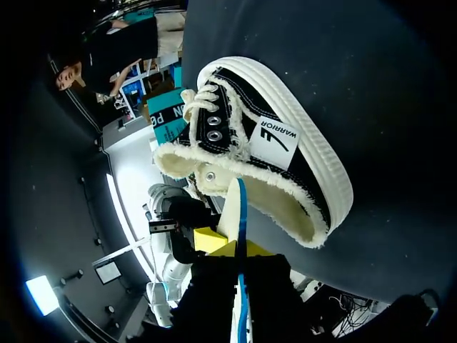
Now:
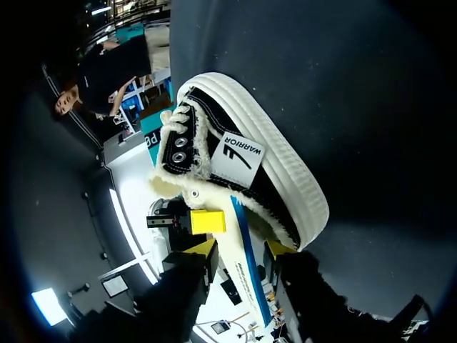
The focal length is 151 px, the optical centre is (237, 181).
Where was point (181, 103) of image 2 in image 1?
[208, 82]
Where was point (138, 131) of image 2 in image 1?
[138, 116]
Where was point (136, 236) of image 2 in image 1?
[131, 223]
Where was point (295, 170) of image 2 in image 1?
[328, 155]
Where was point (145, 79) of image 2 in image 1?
[150, 63]
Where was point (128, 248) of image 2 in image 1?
[122, 234]
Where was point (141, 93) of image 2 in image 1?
[144, 79]
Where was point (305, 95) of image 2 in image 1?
[342, 88]
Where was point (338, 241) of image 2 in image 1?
[356, 229]
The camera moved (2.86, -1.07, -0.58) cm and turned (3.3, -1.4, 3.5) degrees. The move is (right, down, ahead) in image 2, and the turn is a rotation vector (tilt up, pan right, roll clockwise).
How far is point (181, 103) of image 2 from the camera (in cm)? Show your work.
In image 1: (208, 82)
Lens distortion: too large to triangulate
Depth ≈ 14.7 cm
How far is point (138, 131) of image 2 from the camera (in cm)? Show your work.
In image 1: (138, 116)
Lens distortion: too large to triangulate
Depth ≈ 230.2 cm
